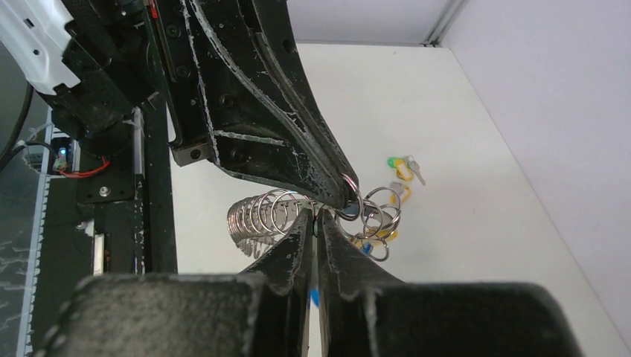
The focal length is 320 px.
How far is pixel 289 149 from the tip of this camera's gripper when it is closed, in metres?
0.033

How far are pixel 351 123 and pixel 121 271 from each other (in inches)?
17.92

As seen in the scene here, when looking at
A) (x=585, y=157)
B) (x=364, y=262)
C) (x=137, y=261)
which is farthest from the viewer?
(x=585, y=157)

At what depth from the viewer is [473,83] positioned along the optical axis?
789 mm

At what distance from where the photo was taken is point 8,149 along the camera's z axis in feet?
1.455

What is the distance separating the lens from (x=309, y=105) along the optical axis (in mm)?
147

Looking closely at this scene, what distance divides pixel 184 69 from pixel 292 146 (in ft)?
0.219

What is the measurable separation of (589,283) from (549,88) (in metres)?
0.378

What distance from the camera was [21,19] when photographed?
11.81 inches

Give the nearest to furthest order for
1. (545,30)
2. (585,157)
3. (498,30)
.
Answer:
(585,157) → (545,30) → (498,30)

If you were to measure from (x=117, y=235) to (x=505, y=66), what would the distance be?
81.1 cm

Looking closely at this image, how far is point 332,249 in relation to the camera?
0.097 m

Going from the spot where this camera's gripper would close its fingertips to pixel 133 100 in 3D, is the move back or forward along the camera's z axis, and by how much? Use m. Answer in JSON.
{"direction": "forward", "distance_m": 0.106}

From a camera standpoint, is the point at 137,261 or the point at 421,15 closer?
the point at 137,261

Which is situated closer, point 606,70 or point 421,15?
point 606,70

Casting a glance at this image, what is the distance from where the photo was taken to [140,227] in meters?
0.446

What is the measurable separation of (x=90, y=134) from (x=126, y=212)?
0.116 metres

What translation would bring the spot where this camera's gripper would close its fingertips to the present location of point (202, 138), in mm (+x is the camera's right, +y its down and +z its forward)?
(-64, -40, 31)

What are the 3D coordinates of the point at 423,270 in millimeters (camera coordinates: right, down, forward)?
(172, 150, 524)

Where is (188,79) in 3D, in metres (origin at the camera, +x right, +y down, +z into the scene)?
(-0.065, -0.050, 0.161)

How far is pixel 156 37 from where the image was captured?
149 millimetres

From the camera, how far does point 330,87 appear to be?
67.1 cm

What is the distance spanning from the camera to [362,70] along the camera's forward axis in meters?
0.720

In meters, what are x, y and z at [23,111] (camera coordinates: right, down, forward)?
(-0.437, -0.100, 0.469)

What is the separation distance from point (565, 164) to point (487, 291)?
0.738 m

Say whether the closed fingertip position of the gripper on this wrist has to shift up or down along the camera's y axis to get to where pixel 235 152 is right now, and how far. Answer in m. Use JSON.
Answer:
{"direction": "up", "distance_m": 0.032}
